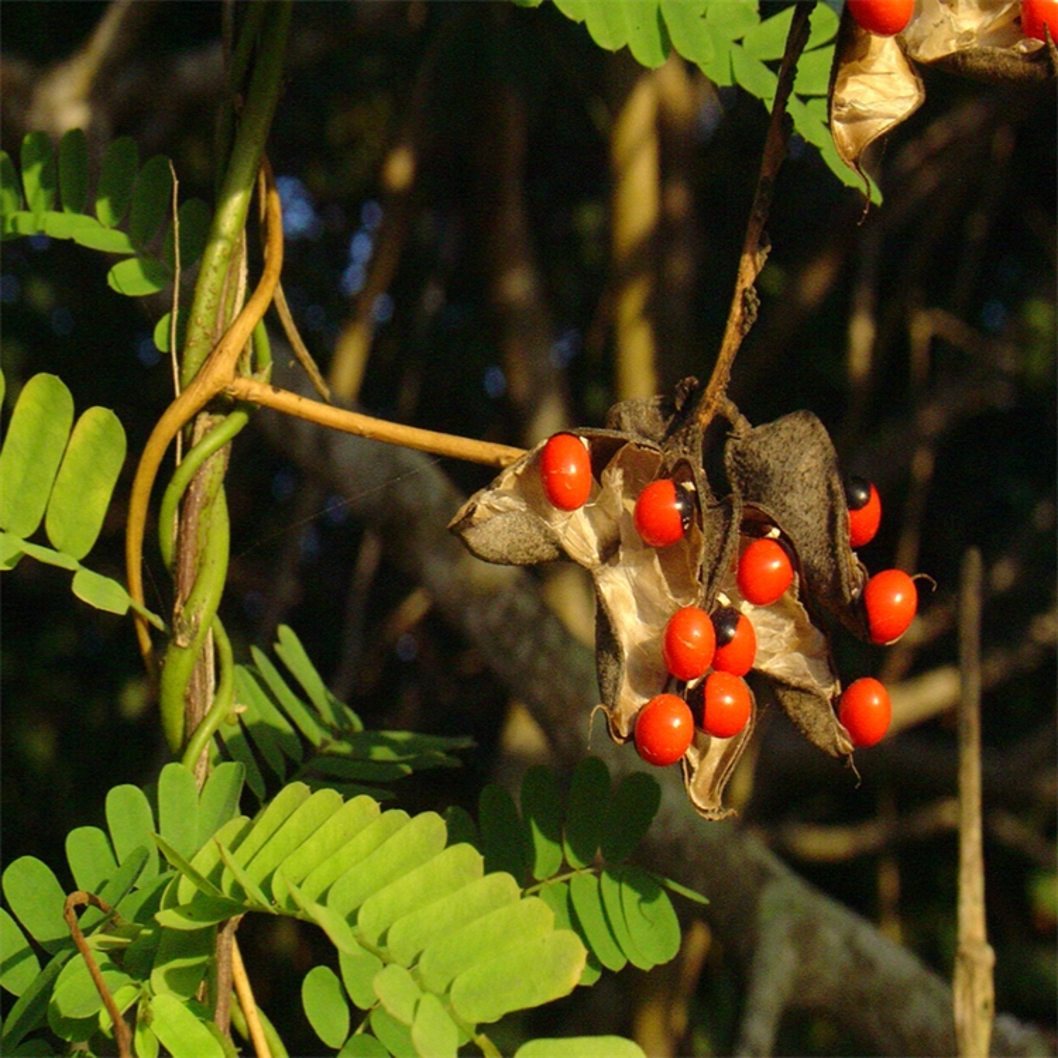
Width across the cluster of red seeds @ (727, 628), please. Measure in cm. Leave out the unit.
3.7
